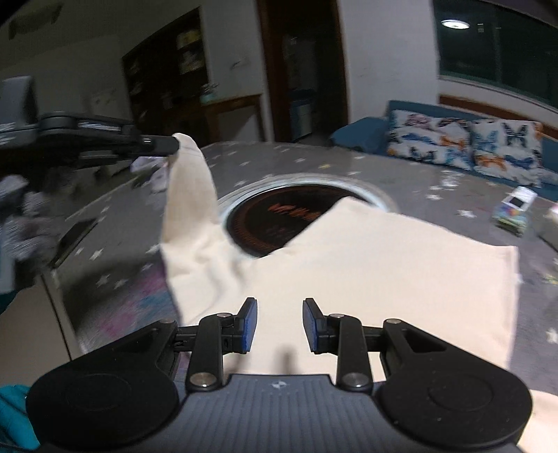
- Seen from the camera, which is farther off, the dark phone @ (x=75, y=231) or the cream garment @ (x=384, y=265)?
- the dark phone
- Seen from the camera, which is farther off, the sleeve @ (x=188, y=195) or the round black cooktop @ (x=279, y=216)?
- the round black cooktop
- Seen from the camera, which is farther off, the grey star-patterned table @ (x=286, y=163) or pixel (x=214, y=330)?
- the grey star-patterned table @ (x=286, y=163)
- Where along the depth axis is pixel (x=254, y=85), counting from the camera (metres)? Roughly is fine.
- 2.36 m
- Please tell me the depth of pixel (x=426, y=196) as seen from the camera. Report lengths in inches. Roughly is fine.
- 16 in
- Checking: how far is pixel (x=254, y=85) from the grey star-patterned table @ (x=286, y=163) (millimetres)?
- 2292 mm
